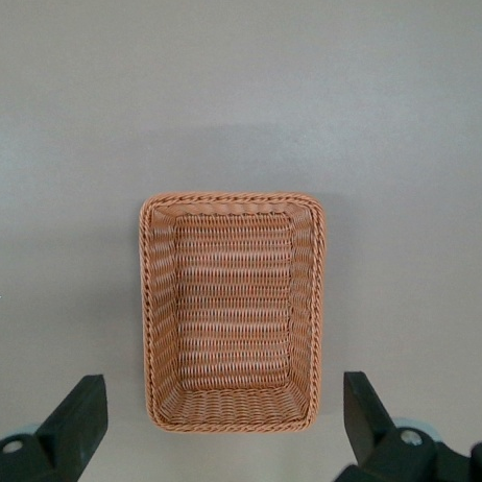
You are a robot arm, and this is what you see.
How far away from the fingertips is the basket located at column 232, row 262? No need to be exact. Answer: 17 inches
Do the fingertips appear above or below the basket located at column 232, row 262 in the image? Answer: below
